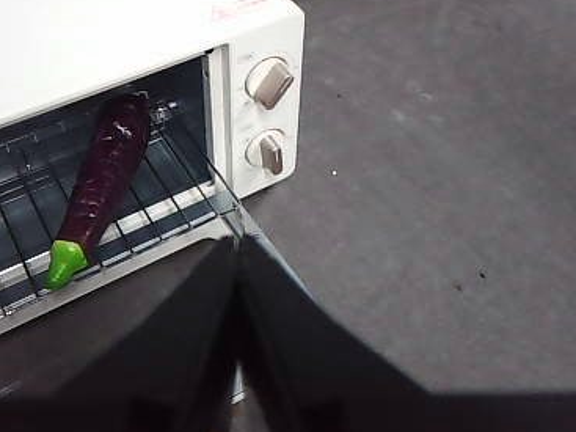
Q1. Looking at the picture, what's the actual width of the eggplant?
A1. roughly 3.5 centimetres

Q2. what length is the eggplant
A2. roughly 15.4 centimetres

